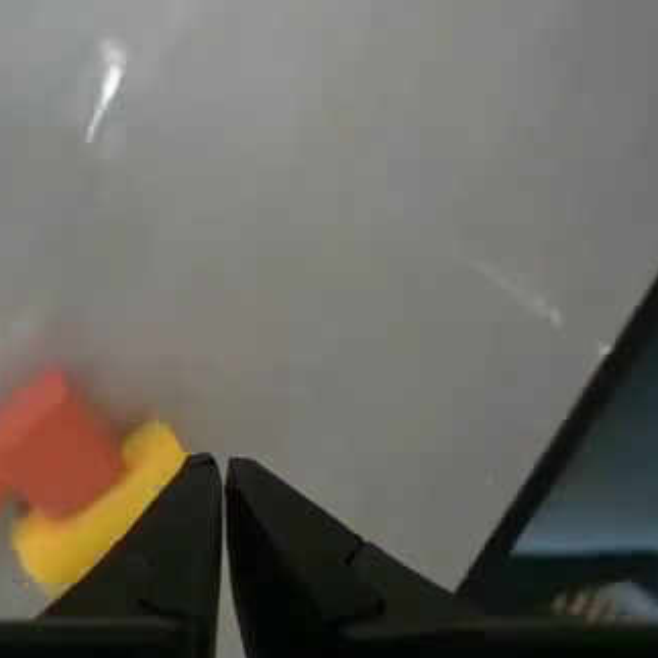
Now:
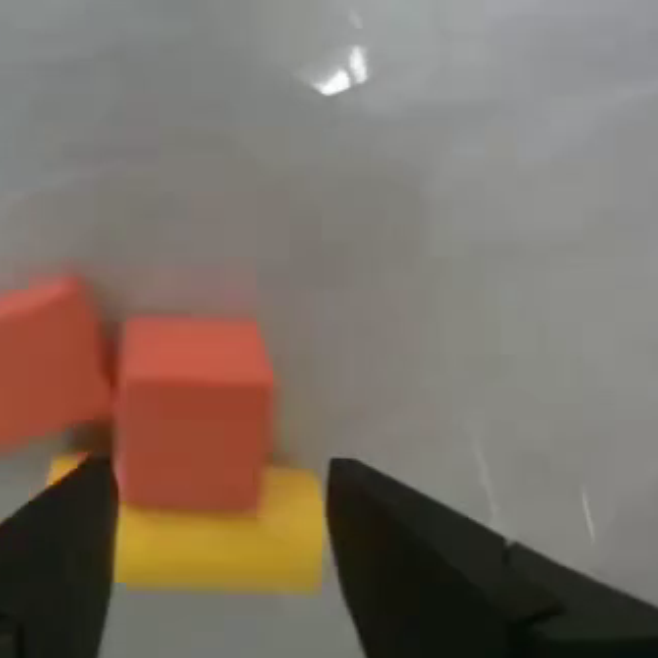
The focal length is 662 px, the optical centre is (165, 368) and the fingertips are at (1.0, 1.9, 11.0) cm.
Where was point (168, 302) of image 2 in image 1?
[1, 393]
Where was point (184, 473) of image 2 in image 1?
[67, 475]
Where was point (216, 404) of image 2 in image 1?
[47, 427]
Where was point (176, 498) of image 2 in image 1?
[71, 500]
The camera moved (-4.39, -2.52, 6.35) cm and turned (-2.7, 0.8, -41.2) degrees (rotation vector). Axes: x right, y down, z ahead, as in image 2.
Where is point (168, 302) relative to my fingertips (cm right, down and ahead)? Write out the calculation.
Same point in image 1: (1, 393)
Lens distortion: small
Without the rotation = (1, 393) rotated by (2.7, -0.8, 41.2) degrees = (26, 246)
Disparity in x = 26 - 168 = -142 px
Pixels from centre = 26 - 165 = -139 px
Depth = (focal length · move right - pixels from centre · move ahead) / disparity = (662 · (-4.39) - (-139) · 6.35) / (-142) = (-2906.18 - (-882.65)) / (-142) = -2023.53 / (-142) = 14.3 cm
Right of the camera = (x - centre x) · depth / focal length = (168 - 165) · 14.3 / 662 = 0.1 cm
Down from the camera = (y - centre y) · depth / focal length = (302 - 368) · 14.3 / 662 = -1.4 cm
Offset = (right, down, depth) - fingertips = (0.1, -1.4, 14.3) - (1.0, 1.9, 11.0) = (-0.9, -3.3, 3.3) cm
Between the fingers? no
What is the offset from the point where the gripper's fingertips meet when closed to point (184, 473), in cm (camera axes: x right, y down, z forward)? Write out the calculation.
Same point in image 1: (67, 475)
Lens distortion: small
Without the rotation = (67, 475) rotated by (2.7, -0.8, 41.2) degrees = (23, 352)
Disparity in x = 23 - 184 = -161 px
Pixels from centre = 23 - 165 = -142 px
Depth = (focal length · move right - pixels from centre · move ahead) / disparity = (662 · (-4.39) - (-142) · 6.35) / (-161) = (-2906.18 - (-901.7)) / (-161) = -2004.48 / (-161) = 12.5 cm
Right of the camera = (x - centre x) · depth / focal length = (184 - 165) · 12.5 / 662 = 0.4 cm
Down from the camera = (y - centre y) · depth / focal length = (473 - 368) · 12.5 / 662 = 2.0 cm
Offset = (right, down, depth) - fingertips = (0.4, 2.0, 12.5) - (1.0, 1.9, 11.0) = (-0.6, 0.1, 1.5) cm
Between the fingers? maybe
